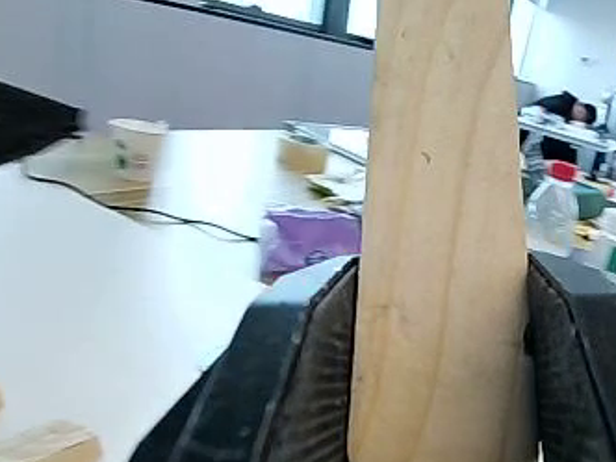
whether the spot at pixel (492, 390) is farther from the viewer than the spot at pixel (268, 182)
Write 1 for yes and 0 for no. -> 0
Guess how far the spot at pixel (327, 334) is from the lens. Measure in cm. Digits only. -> 7.5
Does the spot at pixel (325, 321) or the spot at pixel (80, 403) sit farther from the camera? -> spot at pixel (80, 403)
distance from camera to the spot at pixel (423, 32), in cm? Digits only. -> 9.8
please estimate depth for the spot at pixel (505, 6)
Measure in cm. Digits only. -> 9.8
